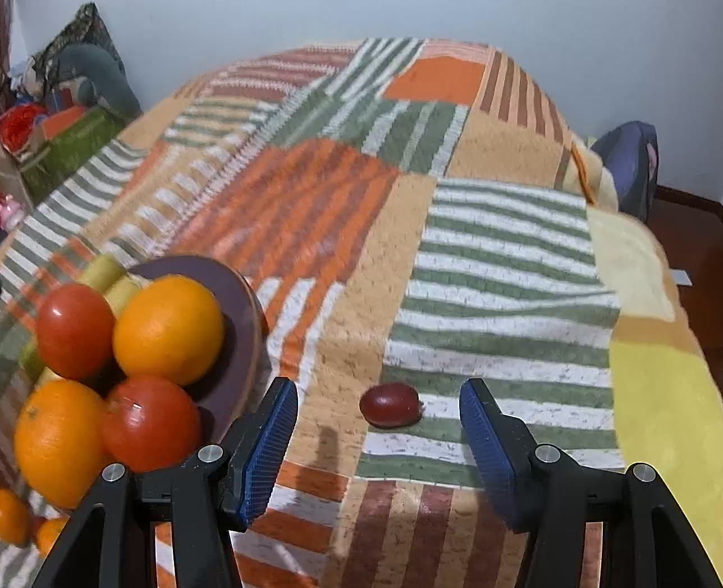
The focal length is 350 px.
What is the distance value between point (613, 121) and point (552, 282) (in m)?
1.43

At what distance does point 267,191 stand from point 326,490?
9.88 inches

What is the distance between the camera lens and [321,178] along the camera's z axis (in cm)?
31.3

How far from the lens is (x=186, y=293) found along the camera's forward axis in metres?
0.16

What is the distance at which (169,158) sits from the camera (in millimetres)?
388

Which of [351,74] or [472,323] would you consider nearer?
[472,323]

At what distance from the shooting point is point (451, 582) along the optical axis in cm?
9.8

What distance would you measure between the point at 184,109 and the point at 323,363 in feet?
1.55

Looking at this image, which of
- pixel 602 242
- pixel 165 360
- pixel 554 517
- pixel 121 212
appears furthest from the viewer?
pixel 121 212

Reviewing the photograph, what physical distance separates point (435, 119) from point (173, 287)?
315mm

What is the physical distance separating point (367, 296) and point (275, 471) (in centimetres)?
12.3

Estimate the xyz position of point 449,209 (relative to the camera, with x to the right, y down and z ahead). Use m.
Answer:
(0.063, -0.062, 0.242)

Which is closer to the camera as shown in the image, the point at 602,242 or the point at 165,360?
the point at 165,360

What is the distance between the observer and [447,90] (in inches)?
15.69

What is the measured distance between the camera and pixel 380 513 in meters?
0.12

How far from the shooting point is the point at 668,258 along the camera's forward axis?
985mm

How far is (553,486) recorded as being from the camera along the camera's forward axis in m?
0.06

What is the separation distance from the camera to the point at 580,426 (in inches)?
5.52

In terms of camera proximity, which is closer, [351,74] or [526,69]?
[351,74]

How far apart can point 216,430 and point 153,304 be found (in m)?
0.07

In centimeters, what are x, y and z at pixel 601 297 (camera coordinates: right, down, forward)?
(13.9, 0.1, 16.7)

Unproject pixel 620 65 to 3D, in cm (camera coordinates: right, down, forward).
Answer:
(98.6, -90.1, 83.5)

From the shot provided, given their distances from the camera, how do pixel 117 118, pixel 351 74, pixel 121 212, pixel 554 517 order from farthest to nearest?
pixel 117 118
pixel 351 74
pixel 121 212
pixel 554 517
